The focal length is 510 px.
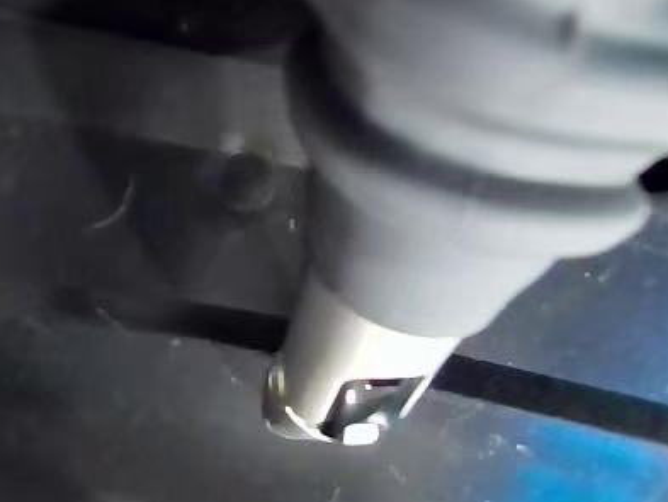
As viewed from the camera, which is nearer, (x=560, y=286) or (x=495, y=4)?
(x=495, y=4)

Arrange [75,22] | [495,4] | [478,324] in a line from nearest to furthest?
[495,4] < [478,324] < [75,22]

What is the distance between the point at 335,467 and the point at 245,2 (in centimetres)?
10.1

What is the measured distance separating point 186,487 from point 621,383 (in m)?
0.106

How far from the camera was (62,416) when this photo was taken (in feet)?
0.445

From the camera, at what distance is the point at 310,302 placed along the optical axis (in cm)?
6.6

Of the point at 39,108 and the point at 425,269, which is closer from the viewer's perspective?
the point at 425,269

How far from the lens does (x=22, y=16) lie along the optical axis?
0.105m

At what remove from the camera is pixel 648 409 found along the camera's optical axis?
11.6 centimetres

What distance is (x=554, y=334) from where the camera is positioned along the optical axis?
0.372ft

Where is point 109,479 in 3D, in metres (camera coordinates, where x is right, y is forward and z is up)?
(-0.060, 0.132, -0.060)

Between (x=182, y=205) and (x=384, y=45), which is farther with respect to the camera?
(x=182, y=205)

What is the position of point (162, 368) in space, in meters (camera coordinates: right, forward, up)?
(-0.042, 0.124, -0.029)

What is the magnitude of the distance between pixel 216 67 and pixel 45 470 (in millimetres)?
115

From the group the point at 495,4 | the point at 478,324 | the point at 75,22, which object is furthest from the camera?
the point at 75,22

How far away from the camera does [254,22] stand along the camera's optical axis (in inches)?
3.69

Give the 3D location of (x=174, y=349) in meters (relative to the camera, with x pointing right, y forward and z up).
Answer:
(-0.039, 0.123, -0.024)

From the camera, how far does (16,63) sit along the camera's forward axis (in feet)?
0.367

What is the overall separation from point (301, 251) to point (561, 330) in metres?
0.059

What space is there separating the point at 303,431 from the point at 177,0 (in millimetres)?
78

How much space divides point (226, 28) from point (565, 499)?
12.5 centimetres

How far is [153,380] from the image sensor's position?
0.125m

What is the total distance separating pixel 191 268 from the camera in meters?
0.120
